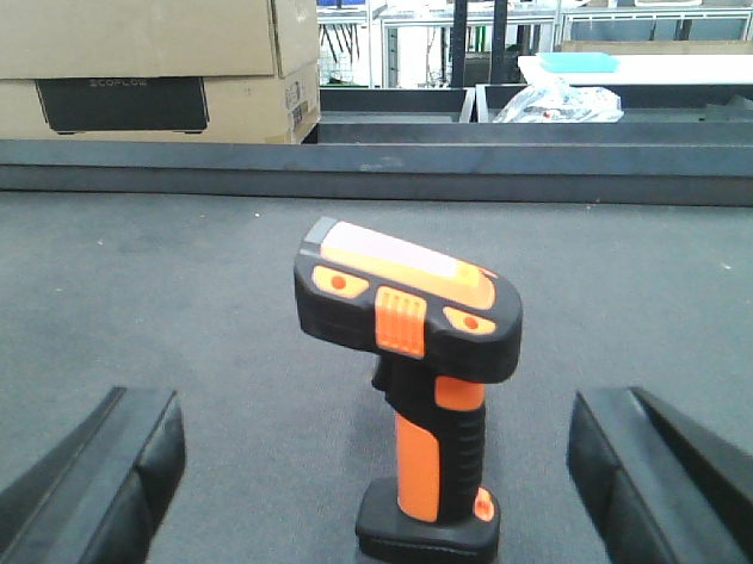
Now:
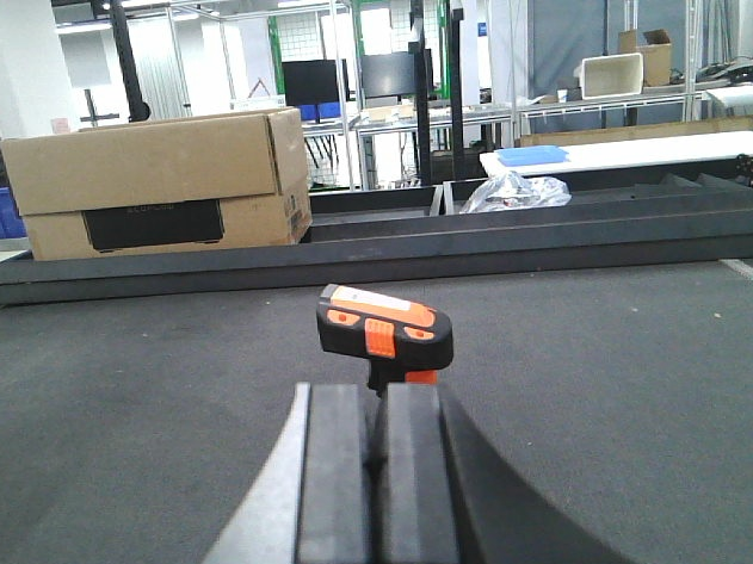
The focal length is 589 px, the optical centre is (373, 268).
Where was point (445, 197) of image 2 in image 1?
[478, 102]
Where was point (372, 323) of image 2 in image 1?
[390, 296]
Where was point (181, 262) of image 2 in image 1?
[155, 155]
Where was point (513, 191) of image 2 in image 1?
[559, 101]
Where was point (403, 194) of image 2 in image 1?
[430, 96]
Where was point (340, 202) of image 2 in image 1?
[356, 98]
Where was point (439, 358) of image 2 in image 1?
[500, 365]
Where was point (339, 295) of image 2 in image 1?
[336, 239]
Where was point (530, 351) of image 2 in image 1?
[591, 314]
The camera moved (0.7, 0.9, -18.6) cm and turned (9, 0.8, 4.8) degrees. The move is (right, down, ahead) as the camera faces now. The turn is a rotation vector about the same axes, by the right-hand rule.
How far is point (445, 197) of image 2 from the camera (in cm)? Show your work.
In image 1: (478, 102)
Lens distortion: small
Without the rotation = (478, 102) rotated by (-9, -0.8, -4.8) degrees = (456, 191)
Parallax in x = 456 - 445 = 11 px
Pixels from centre = 456 - 373 = 83 px
Depth = (focal length · move right - pixels from centre · move ahead) / parallax = (589 · 0.7 - 83 · (-18.6)) / 11 = (412.3 - (-1543.8)) / 11 = 1956.1 / 11 = 177.8 cm
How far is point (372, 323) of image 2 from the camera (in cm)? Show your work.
In image 1: (390, 296)
Lens distortion: small
Without the rotation = (390, 296) rotated by (-9, -0.8, -4.8) degrees = (388, 389)
Parallax in y = 389 - 323 = 66 px
Pixels from centre = 389 - 268 = 121 px
Depth = (focal length · move down - pixels from centre · move ahead) / parallax = (589 · 0.9 - 121 · (-18.6)) / 66 = (530.1 - (-2250.6)) / 66 = 2780.7 / 66 = 42.1 cm
